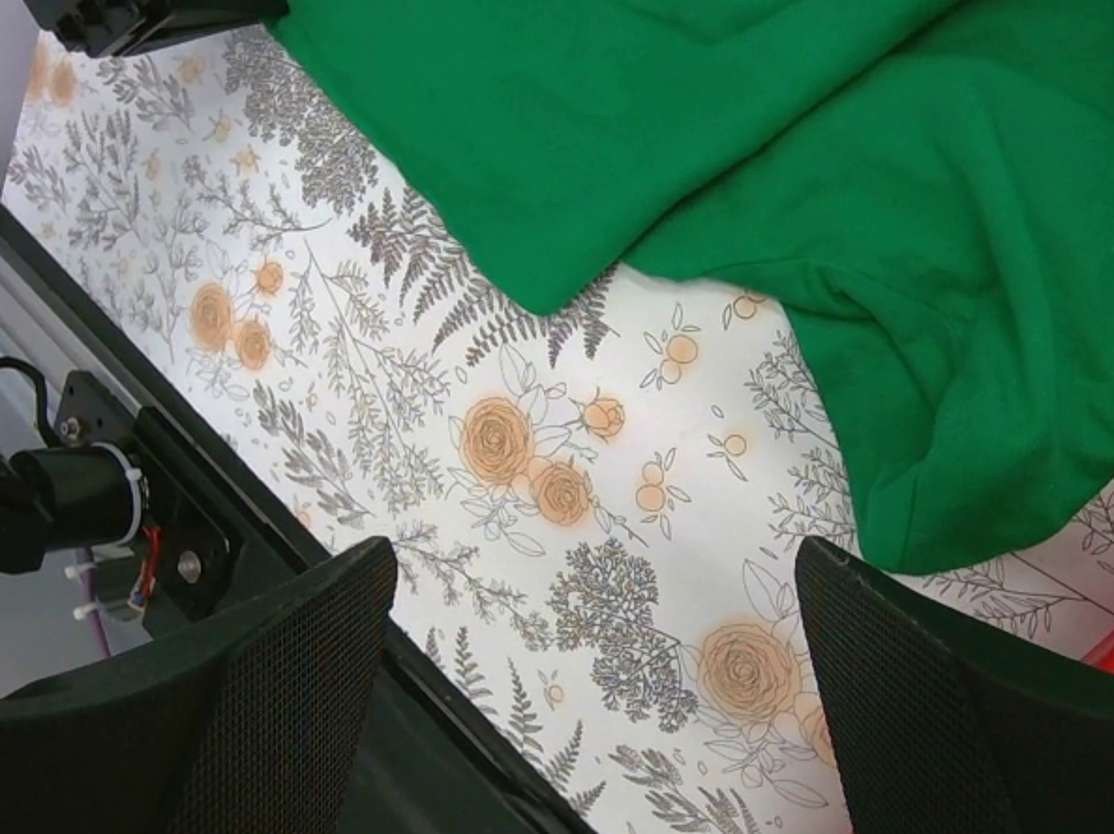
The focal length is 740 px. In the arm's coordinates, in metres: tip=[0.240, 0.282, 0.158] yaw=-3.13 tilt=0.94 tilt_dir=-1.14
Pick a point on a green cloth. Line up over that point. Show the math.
Green cloth: at (957, 182)
Where the gripper would land: (785, 496)
Gap right in the picture ~ 0.057 m
Gap up in the picture ~ 0.100 m
Picture right, in the arm's axes = (cos(yaw), sin(yaw)) = (cos(-3.13), sin(-3.13)) = (-1.000, -0.012)
Picture up, in the arm's axes = (-sin(yaw), cos(yaw)) = (0.012, -1.000)
Move = gap right * picture right + gap up * picture up = 0.057 * (-1.000, -0.012) + 0.100 * (0.012, -1.000) = (-0.056, -0.101) m
Target = tip + move = (0.240, 0.282) + (-0.056, -0.101) = (0.184, 0.181) m
Distance to move = sqrt((-0.056)**2 + (-0.101)**2) = 0.115 m
Lined up before moving (within 0.02 m)? 0.115 >= 0.02, so no
